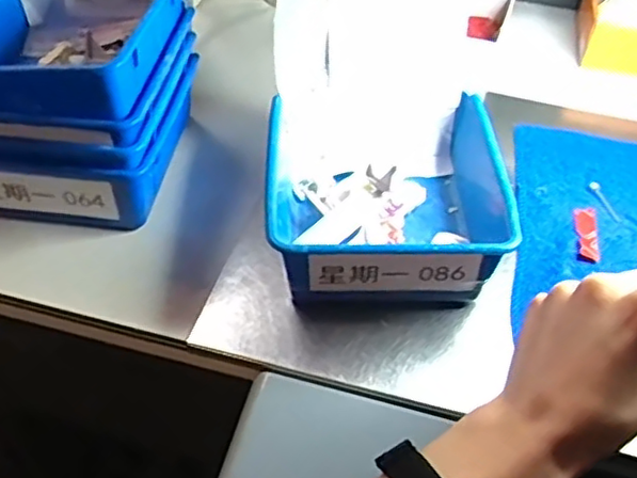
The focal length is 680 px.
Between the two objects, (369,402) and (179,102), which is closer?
(369,402)

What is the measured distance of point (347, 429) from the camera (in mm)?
427

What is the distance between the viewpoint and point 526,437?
0.338 metres

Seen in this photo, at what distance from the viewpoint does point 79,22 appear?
0.562m

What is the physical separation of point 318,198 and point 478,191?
13.2 cm

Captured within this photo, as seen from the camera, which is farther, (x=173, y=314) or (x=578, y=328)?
(x=173, y=314)

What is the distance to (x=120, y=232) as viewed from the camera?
0.516 meters

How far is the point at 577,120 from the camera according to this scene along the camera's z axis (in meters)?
0.670

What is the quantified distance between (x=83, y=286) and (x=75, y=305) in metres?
0.019

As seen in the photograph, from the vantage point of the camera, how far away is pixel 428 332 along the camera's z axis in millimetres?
465

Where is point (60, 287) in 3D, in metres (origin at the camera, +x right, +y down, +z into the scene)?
(-0.180, 0.034, 0.473)

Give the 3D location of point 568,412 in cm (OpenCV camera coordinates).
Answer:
(12.3, 8.5, 33.6)

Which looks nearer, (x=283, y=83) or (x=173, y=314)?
(x=173, y=314)

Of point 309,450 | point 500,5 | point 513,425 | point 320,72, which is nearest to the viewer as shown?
point 513,425

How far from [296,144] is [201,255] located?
11.8 centimetres

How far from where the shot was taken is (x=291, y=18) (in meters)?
0.505

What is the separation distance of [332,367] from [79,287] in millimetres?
187

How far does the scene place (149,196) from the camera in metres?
0.510

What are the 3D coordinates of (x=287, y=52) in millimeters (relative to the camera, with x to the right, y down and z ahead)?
(-24, -142, 521)

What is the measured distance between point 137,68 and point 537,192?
32.4cm

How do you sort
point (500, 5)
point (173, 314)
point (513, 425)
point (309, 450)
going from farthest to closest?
1. point (500, 5)
2. point (173, 314)
3. point (309, 450)
4. point (513, 425)

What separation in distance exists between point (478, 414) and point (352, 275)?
0.122 metres

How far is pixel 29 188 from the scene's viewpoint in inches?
19.23
